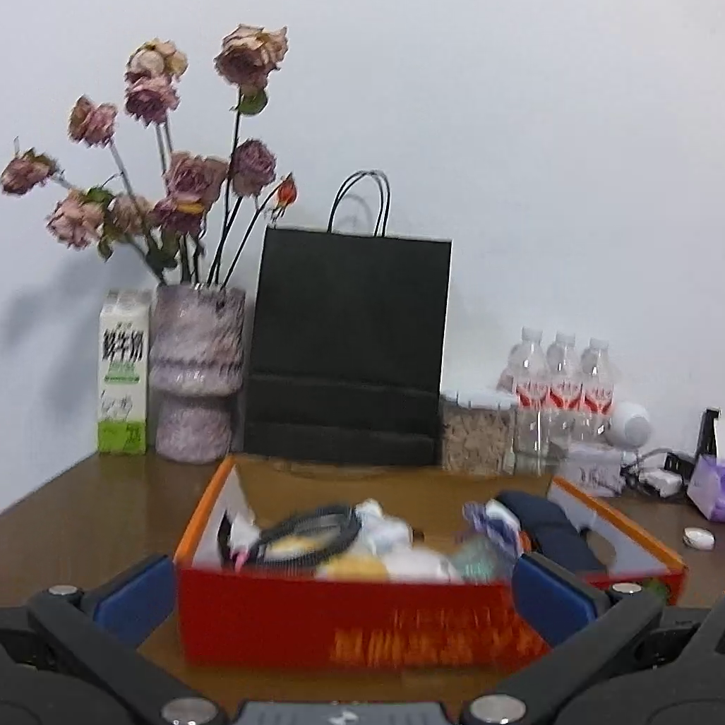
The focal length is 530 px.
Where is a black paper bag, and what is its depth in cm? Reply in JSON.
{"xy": [347, 335], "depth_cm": 68.2}
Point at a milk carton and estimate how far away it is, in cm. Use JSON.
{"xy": [123, 322], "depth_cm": 67.9}
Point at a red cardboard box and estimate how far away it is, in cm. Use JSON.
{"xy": [253, 615], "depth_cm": 27.1}
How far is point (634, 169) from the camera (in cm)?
74.0
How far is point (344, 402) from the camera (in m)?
0.69
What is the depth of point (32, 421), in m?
0.80
